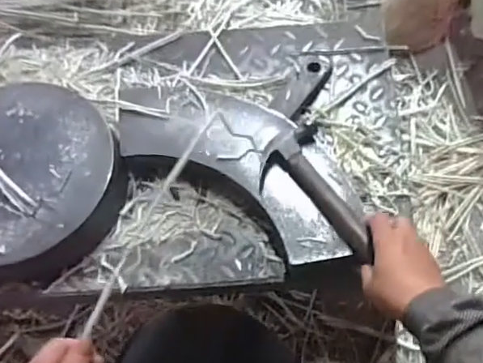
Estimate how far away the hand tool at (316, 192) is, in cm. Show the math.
Edges: (273, 138), (371, 264)
Real span across the view: about 19.7 cm
Span in pixels = sqrt((371 - 273)^2 + (264 - 138)^2) = 160 px
Focal length: about 510 px
Distance = focal length * real span / span in pixels = 510 * 19.7 / 160 = 62.8 cm
